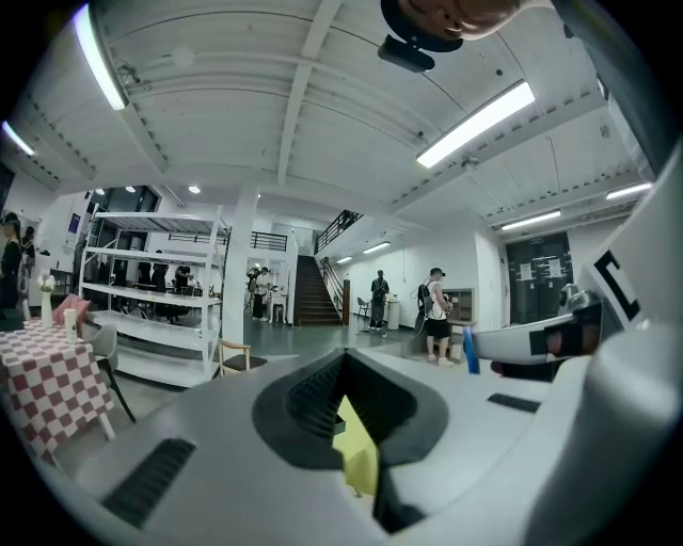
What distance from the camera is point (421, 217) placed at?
3.061 metres

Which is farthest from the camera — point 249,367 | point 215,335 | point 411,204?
point 411,204

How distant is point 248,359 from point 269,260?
5.367 meters

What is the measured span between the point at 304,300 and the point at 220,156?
12.297 feet

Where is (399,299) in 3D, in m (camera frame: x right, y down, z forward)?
(1.466, 0.715, 4.001)

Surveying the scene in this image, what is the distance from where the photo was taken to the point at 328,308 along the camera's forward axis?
445.6 centimetres

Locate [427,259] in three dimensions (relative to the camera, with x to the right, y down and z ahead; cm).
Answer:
(188.7, -27.0, 334.9)

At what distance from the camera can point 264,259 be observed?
5927 mm

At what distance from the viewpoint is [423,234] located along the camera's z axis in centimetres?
348.9

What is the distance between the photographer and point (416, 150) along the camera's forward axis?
151.8 cm

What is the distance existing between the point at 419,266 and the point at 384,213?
1601mm

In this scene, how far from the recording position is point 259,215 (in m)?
6.287

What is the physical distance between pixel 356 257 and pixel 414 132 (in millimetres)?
4796

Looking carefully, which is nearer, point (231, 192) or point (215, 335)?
point (215, 335)

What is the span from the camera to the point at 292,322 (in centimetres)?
355.7

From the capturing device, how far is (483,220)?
275.3 cm

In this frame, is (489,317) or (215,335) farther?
(489,317)

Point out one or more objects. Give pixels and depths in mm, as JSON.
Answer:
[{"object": "staircase", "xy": [316, 292], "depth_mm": 4735}]
